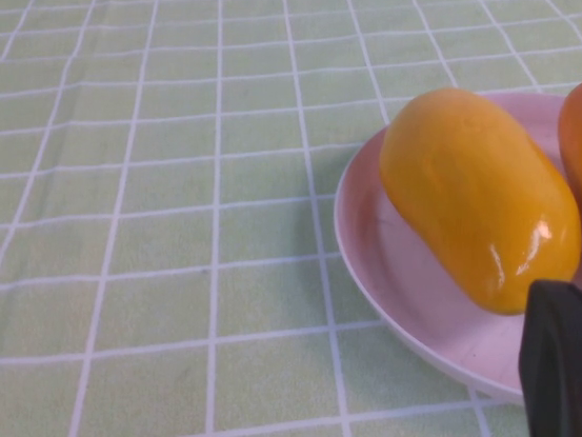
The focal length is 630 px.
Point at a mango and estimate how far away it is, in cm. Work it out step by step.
Pixel: (464, 173)
Endpoints: (425, 242), (540, 149)
Span in pixels = sqrt((540 - 425)^2 + (242 - 149)^2) = 148 px
True span: about 6.0 cm
Depth = focal length * true span / span in pixels = 630 * 6.0 / 148 = 25.5 cm
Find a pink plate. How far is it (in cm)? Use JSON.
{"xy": [470, 342], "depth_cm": 24.8}
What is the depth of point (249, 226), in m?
0.302
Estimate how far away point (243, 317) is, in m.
0.263
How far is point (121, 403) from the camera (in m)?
0.236
